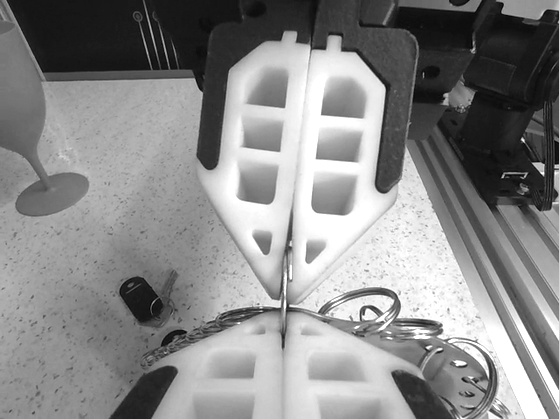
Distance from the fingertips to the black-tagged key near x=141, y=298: 21.2 cm.
